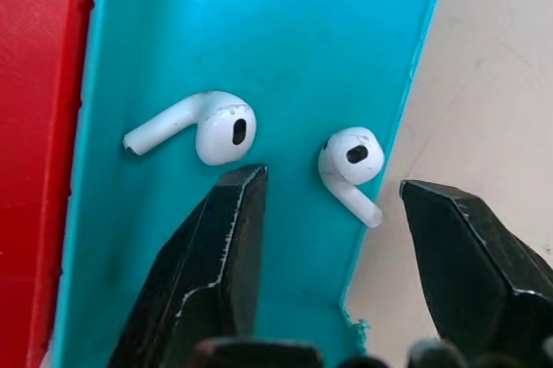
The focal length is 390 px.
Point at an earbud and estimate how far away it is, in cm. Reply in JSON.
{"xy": [352, 156], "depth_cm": 10.1}
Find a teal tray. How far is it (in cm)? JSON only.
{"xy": [302, 24], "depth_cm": 10.2}
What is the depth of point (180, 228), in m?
0.072
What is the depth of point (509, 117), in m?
0.125
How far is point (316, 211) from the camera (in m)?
0.116
